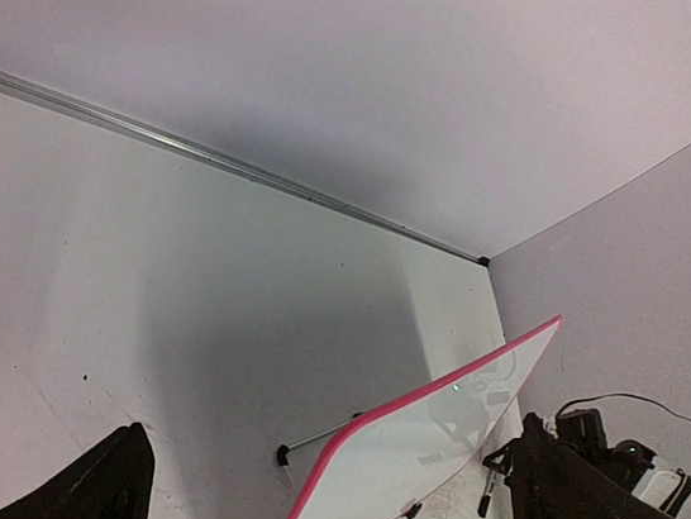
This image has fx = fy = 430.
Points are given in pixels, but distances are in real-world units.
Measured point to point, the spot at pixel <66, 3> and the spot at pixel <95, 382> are 16.6 inches apart.
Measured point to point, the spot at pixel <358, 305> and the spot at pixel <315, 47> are 14.9 inches apart.
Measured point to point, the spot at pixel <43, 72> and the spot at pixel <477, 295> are 35.4 inches apart.
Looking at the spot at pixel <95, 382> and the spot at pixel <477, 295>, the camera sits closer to the spot at pixel <95, 382>.
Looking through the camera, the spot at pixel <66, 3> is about 14.2 inches away.
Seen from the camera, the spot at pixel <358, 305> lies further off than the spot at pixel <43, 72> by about 9.0 inches.
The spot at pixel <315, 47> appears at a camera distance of 18.8 inches.
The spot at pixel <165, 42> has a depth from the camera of 17.3 inches.
